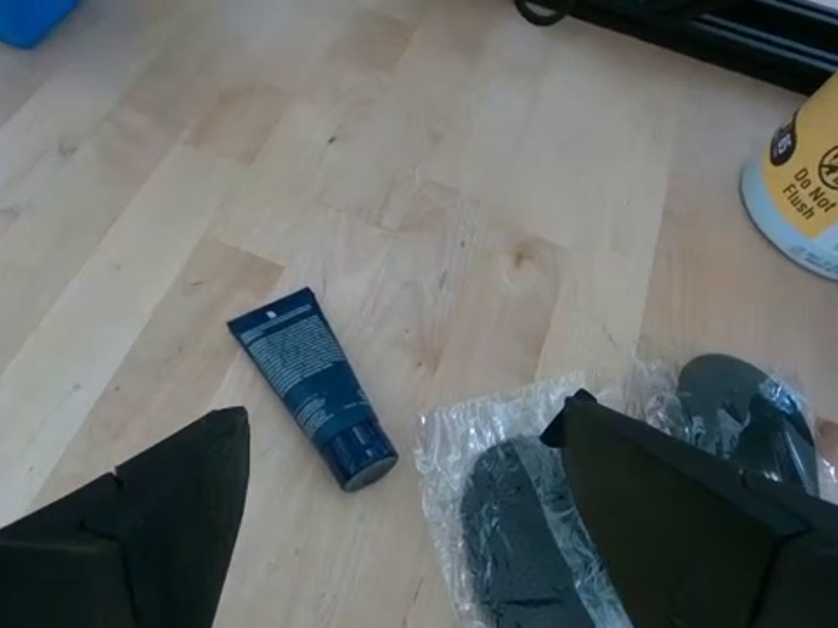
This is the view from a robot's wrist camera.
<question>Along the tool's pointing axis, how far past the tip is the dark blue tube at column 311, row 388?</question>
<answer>Something like 0.129m.</answer>
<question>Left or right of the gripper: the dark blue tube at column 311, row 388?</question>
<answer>left</answer>
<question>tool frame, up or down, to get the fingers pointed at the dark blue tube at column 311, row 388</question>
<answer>Move down.</answer>
